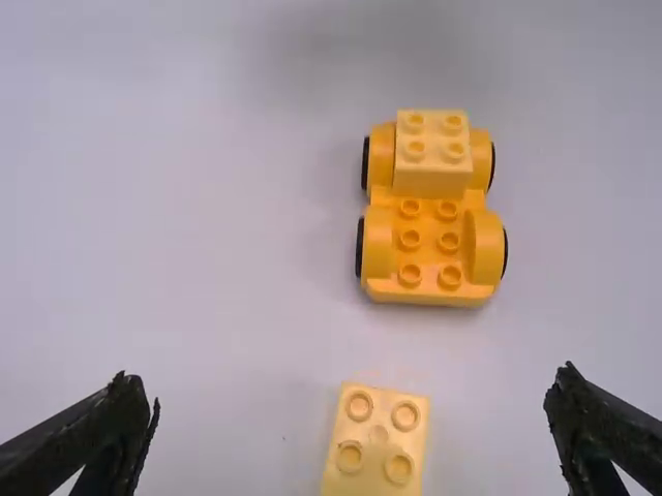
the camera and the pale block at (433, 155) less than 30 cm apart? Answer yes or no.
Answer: Yes
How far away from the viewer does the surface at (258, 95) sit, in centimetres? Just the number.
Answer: 25.1
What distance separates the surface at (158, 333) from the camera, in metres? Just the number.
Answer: 0.178
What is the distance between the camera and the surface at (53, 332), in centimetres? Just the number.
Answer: 18.0
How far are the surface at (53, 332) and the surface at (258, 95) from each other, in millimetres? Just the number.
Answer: 170
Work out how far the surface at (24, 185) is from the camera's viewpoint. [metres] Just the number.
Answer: 0.222
